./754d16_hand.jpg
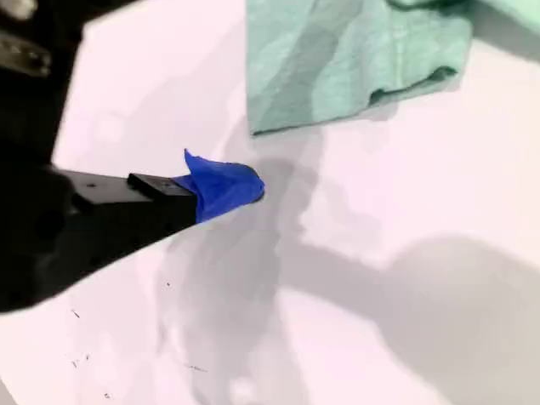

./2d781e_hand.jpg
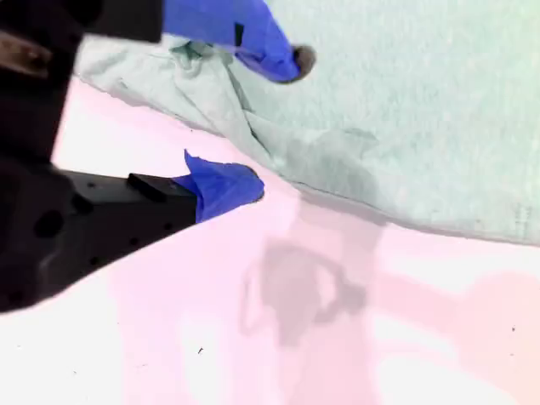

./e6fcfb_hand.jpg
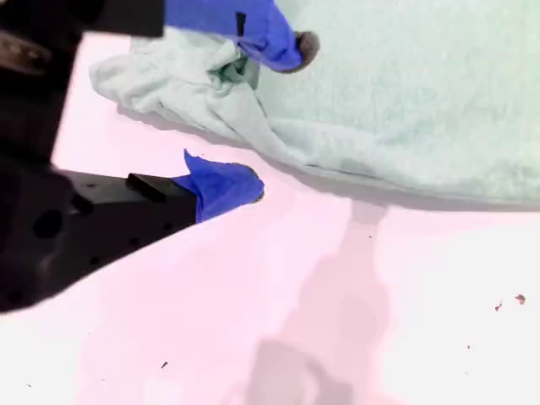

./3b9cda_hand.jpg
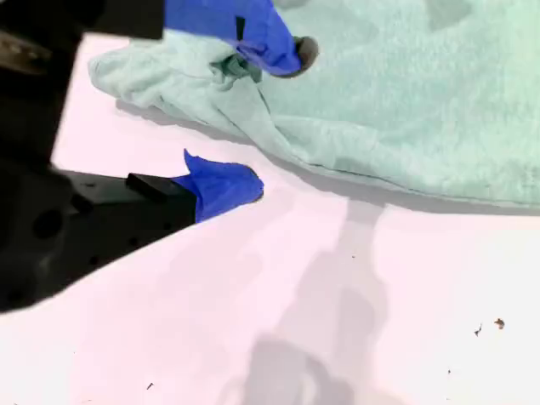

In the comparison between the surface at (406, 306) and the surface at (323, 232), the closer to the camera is the surface at (406, 306).
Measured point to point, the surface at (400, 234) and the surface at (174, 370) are 135 mm apart.
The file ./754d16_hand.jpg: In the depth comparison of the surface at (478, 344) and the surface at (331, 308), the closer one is the surface at (478, 344).
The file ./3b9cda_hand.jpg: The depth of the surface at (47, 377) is 241 mm.
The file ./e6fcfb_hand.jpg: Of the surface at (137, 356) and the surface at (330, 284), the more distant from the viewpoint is the surface at (137, 356).
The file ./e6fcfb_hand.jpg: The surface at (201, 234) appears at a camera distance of 200 mm.
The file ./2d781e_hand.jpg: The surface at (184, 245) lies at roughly 195 mm from the camera.
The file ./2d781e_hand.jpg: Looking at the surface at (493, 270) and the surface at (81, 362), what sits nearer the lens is the surface at (493, 270).
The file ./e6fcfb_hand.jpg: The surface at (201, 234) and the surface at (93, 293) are 111 mm apart.
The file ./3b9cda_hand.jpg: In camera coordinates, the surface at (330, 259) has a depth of 147 mm.
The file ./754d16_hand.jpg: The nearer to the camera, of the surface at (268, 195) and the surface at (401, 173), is the surface at (401, 173).
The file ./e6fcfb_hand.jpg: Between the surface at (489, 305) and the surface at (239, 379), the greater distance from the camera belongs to the surface at (239, 379).
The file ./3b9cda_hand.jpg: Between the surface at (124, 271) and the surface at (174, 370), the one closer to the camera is the surface at (174, 370).
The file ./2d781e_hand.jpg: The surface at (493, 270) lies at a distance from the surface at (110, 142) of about 241 mm.
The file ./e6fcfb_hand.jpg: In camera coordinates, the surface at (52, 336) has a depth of 258 mm.
